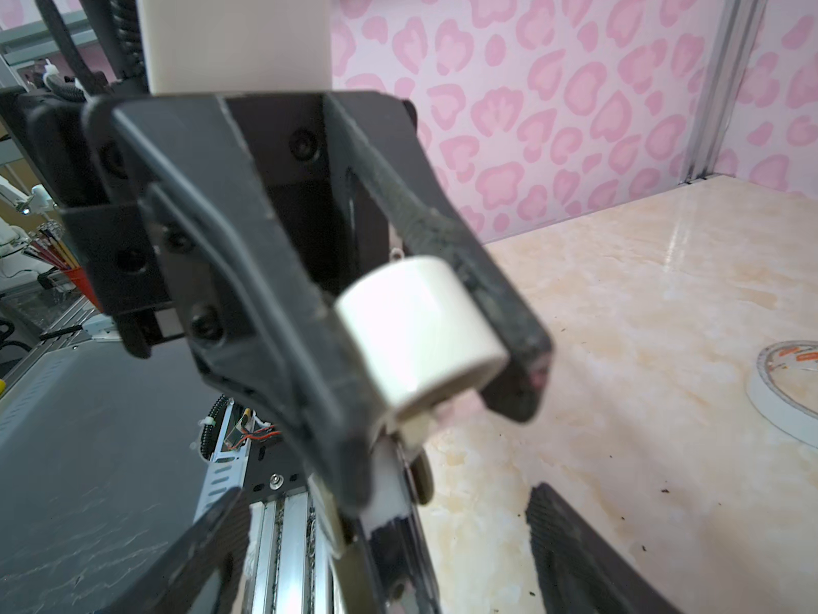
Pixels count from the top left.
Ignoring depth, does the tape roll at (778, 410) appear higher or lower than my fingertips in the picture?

Higher.

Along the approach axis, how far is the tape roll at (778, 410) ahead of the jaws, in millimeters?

140 millimeters.

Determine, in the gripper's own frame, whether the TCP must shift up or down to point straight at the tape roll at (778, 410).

Down.

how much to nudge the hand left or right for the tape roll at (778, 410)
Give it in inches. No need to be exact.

Right: 12 inches.

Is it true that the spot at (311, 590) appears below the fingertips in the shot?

Yes.

